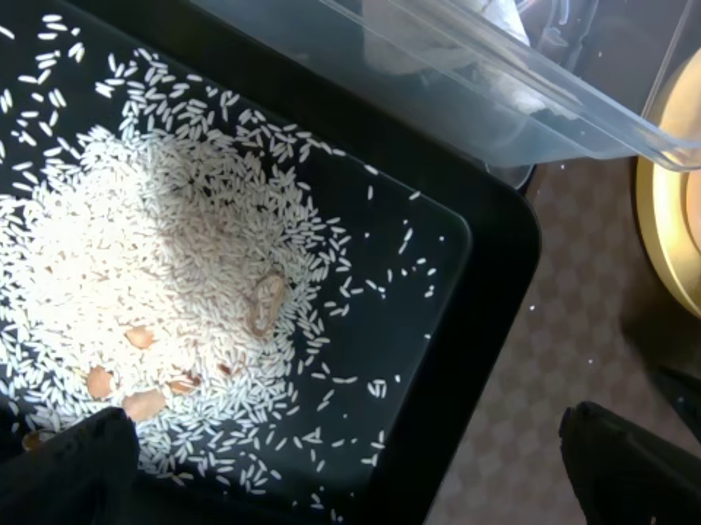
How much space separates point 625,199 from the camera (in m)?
0.263

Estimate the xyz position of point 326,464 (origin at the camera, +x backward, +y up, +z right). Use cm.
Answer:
(-22.5, -9.6, -1.2)

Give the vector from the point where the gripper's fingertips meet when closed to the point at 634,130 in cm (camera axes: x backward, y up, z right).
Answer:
(-4.5, 7.3, 8.6)

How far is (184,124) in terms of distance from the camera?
198 mm

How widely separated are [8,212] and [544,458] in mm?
282

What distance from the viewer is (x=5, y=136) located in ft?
0.593

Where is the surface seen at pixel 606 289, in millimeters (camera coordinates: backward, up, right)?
(-263, -15, 142)

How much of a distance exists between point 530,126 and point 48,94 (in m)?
0.184

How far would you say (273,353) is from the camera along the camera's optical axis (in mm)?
214

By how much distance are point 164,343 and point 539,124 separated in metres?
0.169

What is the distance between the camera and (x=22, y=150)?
0.599 feet

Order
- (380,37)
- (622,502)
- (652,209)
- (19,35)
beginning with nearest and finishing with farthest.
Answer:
(622,502) < (380,37) < (19,35) < (652,209)

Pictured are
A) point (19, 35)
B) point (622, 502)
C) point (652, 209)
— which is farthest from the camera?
point (652, 209)

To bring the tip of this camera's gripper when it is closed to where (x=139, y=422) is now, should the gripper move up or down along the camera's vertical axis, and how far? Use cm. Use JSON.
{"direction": "down", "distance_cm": 3.4}

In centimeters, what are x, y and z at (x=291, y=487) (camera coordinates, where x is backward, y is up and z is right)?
(-22.1, -10.6, -2.8)

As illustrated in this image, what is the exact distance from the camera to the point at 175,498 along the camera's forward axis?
20.5cm

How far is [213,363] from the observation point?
0.206 metres

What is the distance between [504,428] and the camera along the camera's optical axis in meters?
0.250

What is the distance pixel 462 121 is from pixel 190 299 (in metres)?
0.137

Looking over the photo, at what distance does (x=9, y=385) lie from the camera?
186mm

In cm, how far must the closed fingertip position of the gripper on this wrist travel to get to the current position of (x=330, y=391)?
13.1

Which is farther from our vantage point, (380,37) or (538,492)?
(538,492)

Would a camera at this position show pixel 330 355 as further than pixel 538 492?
No

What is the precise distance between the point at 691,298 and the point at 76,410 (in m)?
0.319

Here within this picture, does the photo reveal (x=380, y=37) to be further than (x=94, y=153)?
No

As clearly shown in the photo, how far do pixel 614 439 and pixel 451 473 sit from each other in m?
0.181

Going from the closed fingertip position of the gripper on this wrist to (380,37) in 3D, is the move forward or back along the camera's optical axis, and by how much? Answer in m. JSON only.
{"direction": "forward", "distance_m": 0.052}
